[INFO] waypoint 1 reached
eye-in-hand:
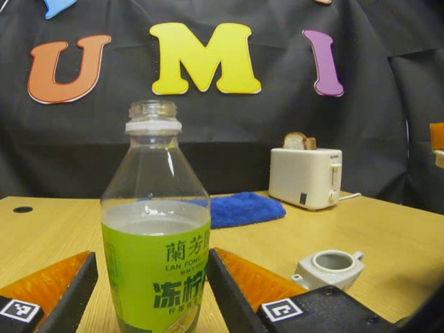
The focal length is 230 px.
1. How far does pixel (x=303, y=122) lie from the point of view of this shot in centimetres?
approximately 70.6 centimeters
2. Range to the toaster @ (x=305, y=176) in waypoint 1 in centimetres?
approximately 52.7 centimeters
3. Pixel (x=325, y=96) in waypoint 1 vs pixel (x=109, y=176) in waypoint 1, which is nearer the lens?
pixel (x=109, y=176) in waypoint 1
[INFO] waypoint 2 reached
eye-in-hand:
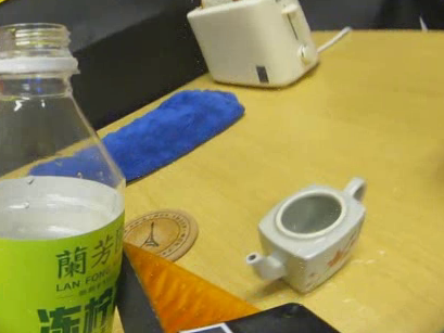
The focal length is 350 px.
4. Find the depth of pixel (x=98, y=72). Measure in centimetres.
approximately 55.6 centimeters
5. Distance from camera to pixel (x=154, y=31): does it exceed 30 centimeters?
yes
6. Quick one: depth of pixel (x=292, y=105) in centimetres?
approximately 49.9 centimeters
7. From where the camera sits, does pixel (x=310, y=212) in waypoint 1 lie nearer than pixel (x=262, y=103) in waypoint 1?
yes
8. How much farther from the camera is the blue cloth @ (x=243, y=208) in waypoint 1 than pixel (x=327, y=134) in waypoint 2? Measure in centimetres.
7.7 centimeters
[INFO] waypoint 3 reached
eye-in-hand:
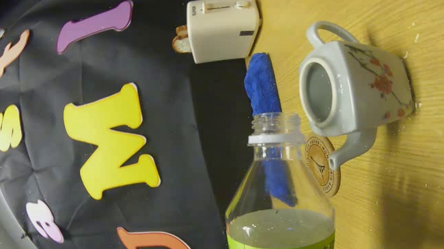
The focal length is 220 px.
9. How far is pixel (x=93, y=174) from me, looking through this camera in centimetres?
approximately 60.2 centimeters
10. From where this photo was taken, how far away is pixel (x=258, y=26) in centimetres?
approximately 42.4 centimeters
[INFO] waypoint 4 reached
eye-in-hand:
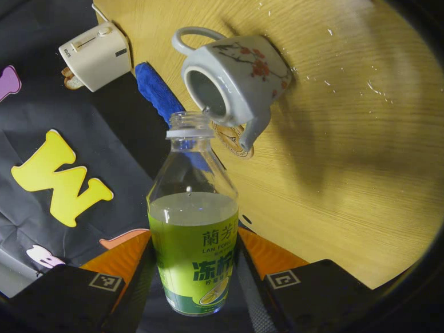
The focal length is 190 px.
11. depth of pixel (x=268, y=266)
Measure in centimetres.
approximately 8.5 centimeters
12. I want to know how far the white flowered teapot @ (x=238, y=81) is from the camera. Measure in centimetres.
approximately 8.4 centimeters
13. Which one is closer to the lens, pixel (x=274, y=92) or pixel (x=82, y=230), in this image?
pixel (x=274, y=92)
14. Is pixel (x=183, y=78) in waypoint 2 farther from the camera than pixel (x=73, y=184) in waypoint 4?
yes
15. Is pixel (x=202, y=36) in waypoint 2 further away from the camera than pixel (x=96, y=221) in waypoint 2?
yes
